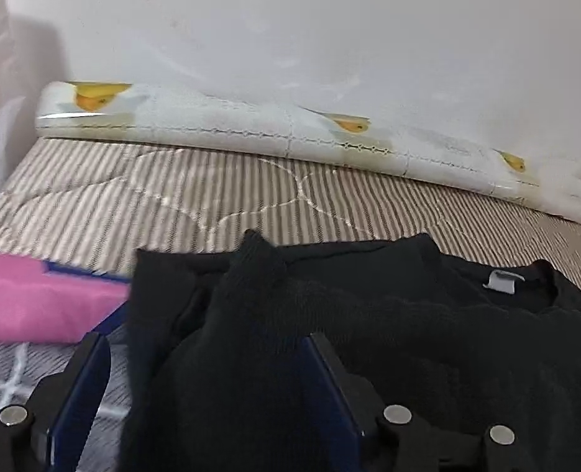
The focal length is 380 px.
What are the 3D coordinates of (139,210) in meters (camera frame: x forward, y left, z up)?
(0.270, 0.112, 0.019)

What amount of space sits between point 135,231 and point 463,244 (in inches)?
11.31

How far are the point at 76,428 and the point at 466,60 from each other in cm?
49.6

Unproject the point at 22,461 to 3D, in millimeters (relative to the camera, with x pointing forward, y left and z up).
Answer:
(53, 51, -47)

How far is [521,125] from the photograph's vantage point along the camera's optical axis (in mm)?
457

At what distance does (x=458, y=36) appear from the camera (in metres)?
0.38

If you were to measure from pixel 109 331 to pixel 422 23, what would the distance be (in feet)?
1.40

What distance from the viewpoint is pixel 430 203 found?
37.4 centimetres

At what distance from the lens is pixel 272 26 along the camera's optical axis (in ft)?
1.19

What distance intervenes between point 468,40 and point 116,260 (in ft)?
1.46

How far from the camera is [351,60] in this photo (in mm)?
396

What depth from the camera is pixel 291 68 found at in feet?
1.30

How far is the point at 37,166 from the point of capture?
0.905ft

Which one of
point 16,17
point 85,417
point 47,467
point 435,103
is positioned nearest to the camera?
point 47,467

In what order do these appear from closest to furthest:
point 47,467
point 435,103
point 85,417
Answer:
point 47,467
point 85,417
point 435,103

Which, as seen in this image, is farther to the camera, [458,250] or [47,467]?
[458,250]

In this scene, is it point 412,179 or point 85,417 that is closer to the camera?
point 85,417

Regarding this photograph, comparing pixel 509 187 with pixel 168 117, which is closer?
pixel 168 117

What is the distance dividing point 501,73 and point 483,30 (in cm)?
6.3

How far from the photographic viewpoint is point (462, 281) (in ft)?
0.87

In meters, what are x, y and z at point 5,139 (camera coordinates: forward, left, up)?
(0.311, 0.294, 0.106)

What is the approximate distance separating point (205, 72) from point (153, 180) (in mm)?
163

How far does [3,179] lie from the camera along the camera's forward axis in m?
0.32
